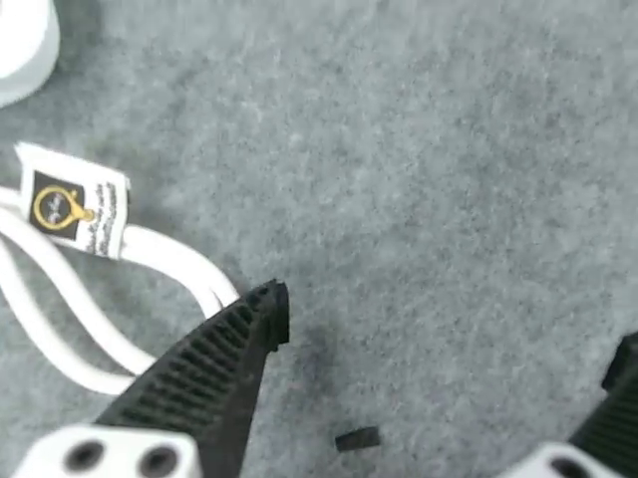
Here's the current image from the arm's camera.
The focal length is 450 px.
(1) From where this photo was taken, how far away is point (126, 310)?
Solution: About 13.1 cm
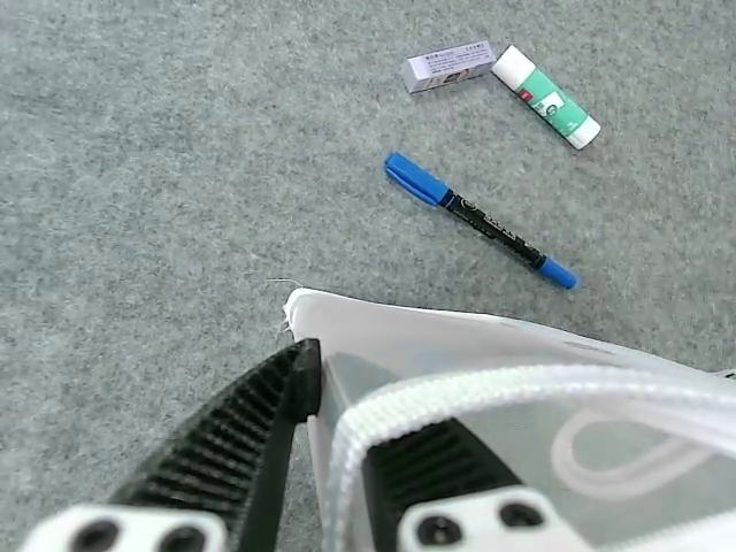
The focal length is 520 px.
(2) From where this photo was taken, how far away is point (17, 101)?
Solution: About 24.8 cm
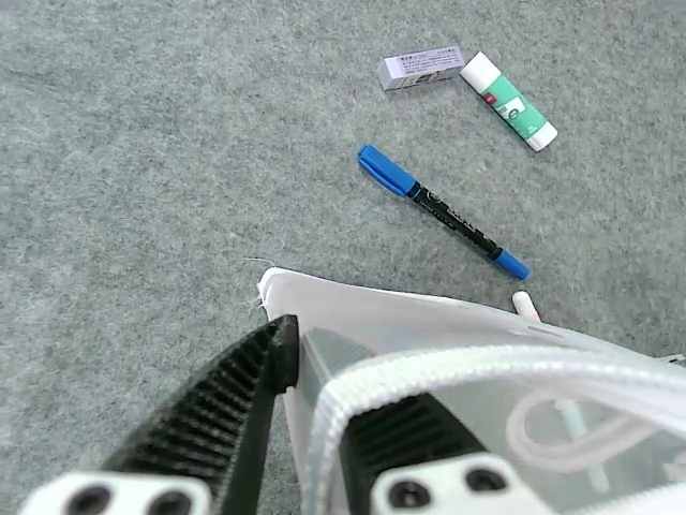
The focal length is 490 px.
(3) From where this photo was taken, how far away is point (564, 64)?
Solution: About 33.5 cm
